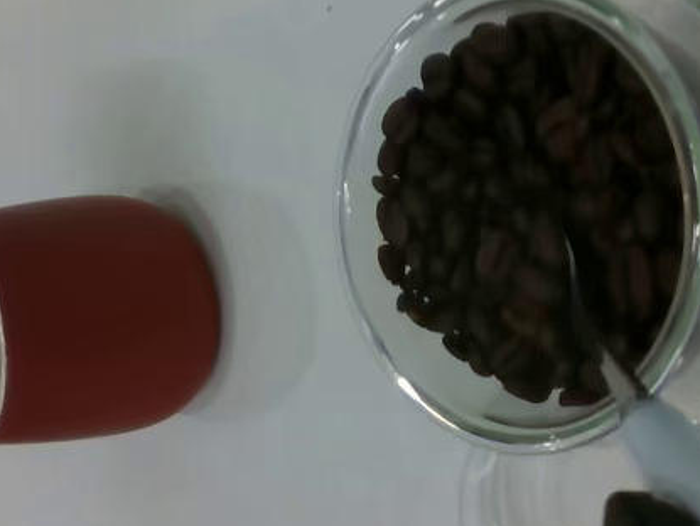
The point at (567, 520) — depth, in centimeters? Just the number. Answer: 28.4
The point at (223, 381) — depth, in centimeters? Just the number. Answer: 40.1
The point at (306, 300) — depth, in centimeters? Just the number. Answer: 35.9
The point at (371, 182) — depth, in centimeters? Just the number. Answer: 22.5
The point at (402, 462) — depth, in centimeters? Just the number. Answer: 33.0
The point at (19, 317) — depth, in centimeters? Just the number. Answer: 33.8
